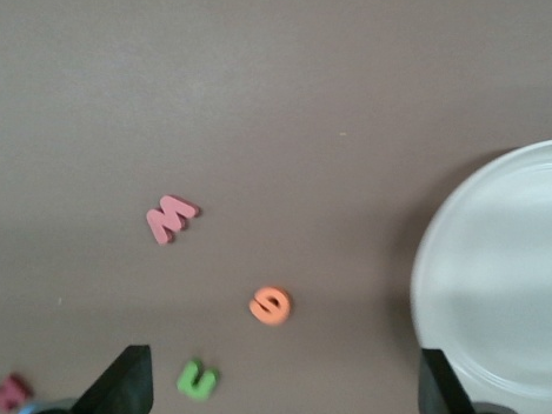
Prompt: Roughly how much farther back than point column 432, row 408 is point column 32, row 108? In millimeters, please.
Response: 210

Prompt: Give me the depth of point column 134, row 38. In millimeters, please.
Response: 318

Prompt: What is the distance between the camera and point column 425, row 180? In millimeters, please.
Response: 300

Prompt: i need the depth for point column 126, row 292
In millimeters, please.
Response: 346

